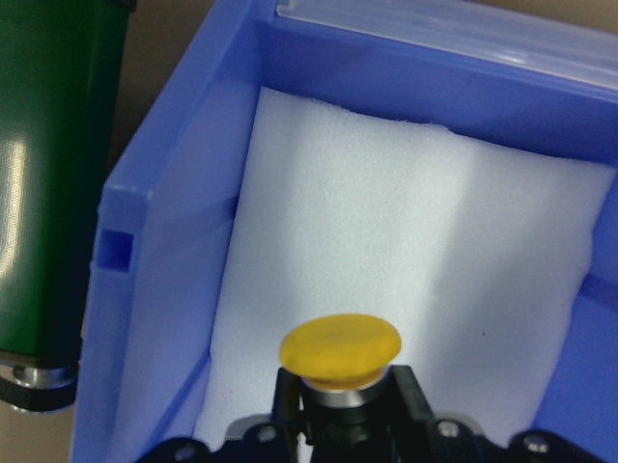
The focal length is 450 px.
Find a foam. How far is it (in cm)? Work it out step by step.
Position in the image: (435, 231)
Edges: (227, 265), (563, 338)
Span in the image = √((563 − 227)² + (338 − 265)²) = 344 px
True span ≈ 17.1 cm
Depth = focal length × true span ÷ span in the image = 450 × 17.1 ÷ 344 = 22.4 cm
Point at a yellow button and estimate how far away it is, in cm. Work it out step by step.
Position in the image: (338, 351)
Edges: (279, 352), (398, 352)
Span in the image = 398 − 279 = 119 px
True span ≈ 3.9 cm
Depth = focal length × true span ÷ span in the image = 450 × 3.9 ÷ 119 = 14.7 cm
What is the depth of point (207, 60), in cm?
14.1
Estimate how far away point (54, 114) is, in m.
0.176
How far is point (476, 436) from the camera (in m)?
0.112
